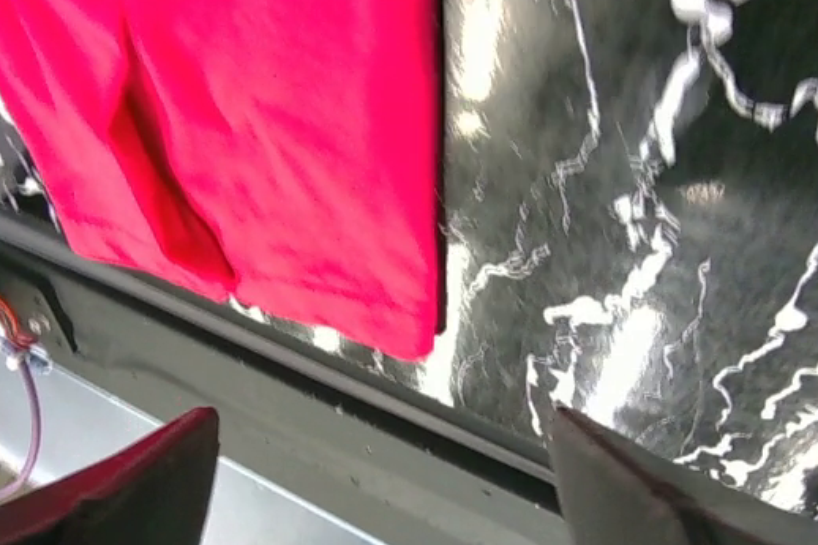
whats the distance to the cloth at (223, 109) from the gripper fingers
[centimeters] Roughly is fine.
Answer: I estimate 13 centimeters.
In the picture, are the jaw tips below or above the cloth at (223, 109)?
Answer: The jaw tips appear below the cloth at (223, 109) in the picture.
